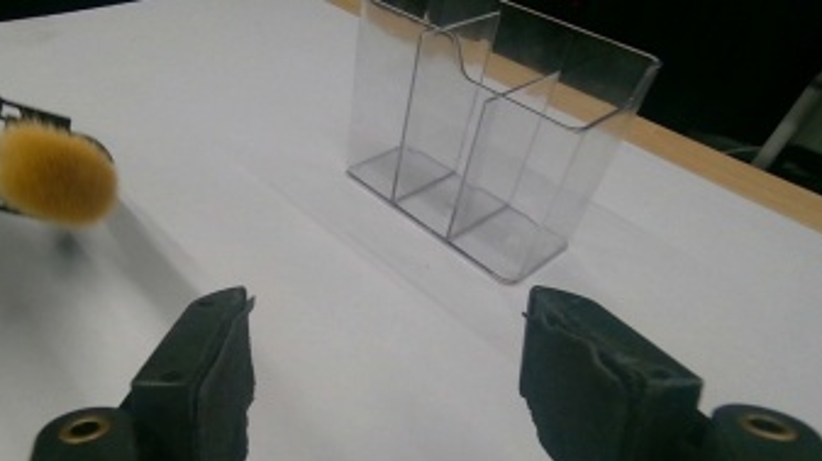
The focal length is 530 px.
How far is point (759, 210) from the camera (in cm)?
33.7
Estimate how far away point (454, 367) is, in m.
0.228
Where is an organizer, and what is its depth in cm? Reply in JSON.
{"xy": [496, 147], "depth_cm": 23.5}
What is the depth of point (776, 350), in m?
0.251
